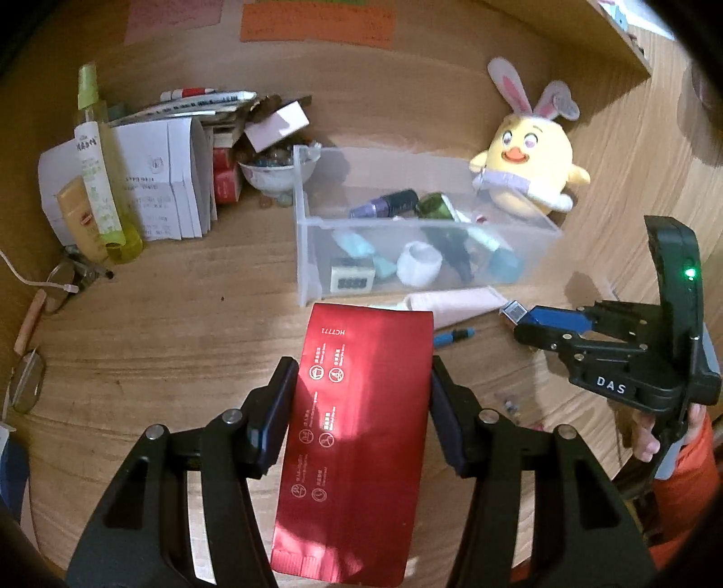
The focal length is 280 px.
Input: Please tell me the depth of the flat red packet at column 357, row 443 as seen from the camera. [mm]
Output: It's about 89 millimetres away.
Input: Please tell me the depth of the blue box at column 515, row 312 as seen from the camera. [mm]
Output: It's about 210 millimetres away.
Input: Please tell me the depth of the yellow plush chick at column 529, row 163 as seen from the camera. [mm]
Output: It's about 322 millimetres away.
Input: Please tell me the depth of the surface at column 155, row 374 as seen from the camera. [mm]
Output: It's about 152 millimetres away.
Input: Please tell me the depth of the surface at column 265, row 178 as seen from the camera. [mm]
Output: It's about 292 millimetres away.
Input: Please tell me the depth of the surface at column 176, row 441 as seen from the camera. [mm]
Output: It's about 63 millimetres away.
